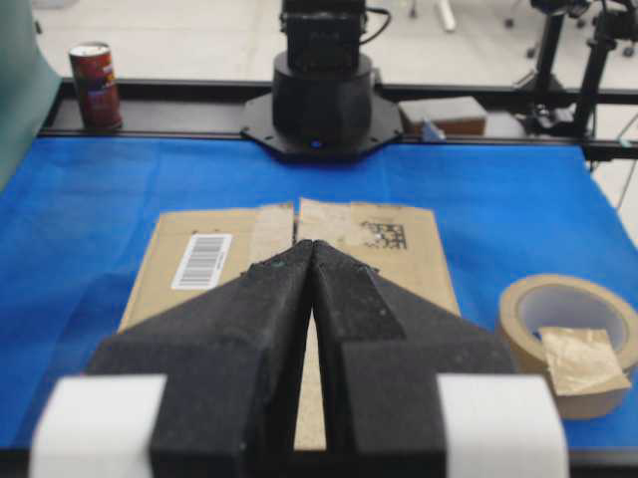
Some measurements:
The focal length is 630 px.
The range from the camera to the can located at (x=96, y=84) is 82.0 centimetres.
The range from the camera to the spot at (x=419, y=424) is 6.3 centimetres.
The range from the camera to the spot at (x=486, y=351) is 7.2 centimetres.
